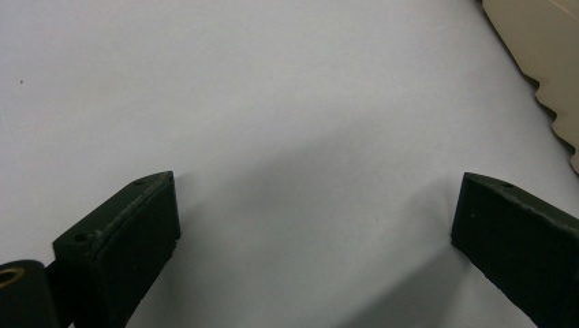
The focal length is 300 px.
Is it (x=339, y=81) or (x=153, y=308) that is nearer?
(x=153, y=308)

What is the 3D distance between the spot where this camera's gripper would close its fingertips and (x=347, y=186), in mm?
15

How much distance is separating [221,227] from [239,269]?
17mm

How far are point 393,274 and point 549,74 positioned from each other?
11.1cm

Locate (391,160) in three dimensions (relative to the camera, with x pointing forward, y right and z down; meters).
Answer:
(0.124, 0.043, -0.002)

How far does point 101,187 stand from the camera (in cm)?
11.9

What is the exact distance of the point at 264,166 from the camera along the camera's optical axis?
123 mm

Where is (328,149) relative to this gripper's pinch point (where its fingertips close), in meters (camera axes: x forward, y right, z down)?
(0.013, 0.007, -0.014)

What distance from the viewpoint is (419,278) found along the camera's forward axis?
0.349ft

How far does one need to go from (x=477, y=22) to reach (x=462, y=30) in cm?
1.0

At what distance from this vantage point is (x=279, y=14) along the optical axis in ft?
0.51

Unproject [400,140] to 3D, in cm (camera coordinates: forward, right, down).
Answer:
(12.8, 4.8, -1.0)

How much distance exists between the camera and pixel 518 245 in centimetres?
7.0

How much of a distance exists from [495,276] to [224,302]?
8.3 cm

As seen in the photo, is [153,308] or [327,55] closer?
[153,308]

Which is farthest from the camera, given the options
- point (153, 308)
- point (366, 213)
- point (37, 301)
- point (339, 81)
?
point (339, 81)

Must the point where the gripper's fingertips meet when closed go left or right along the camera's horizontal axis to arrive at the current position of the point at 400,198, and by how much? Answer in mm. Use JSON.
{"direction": "right", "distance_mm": 35}

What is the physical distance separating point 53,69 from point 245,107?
0.10 m

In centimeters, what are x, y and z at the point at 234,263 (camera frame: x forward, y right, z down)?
(10.8, -2.0, 3.6)

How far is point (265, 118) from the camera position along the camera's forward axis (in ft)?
0.43

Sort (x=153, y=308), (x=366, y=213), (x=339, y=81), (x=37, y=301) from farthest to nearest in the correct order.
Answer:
1. (x=339, y=81)
2. (x=366, y=213)
3. (x=153, y=308)
4. (x=37, y=301)

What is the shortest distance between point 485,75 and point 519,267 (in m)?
0.11

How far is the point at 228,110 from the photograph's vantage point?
134 millimetres

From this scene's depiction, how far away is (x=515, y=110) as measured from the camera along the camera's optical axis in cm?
13.5

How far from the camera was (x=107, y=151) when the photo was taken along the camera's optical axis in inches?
4.94

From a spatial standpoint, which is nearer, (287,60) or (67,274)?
(67,274)

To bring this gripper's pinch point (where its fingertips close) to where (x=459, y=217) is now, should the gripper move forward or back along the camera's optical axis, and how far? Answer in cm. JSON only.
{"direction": "back", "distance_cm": 2.3}
